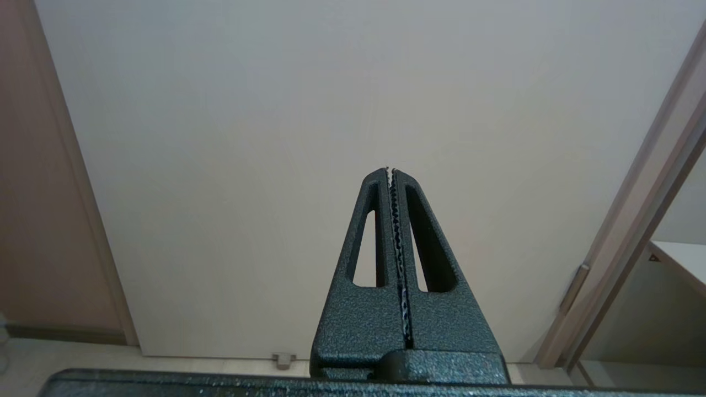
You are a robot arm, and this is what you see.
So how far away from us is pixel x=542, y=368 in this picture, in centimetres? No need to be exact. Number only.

88

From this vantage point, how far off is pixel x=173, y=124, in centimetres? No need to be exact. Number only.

56

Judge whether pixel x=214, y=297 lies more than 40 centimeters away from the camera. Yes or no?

Yes.

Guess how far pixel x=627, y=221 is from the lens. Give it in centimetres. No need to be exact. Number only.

66

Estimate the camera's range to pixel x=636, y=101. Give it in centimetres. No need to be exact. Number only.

56

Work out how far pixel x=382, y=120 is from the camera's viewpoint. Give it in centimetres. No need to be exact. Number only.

57

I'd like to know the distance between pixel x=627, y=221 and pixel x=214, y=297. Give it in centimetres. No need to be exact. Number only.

82

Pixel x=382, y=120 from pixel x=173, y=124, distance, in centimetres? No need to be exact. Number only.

33

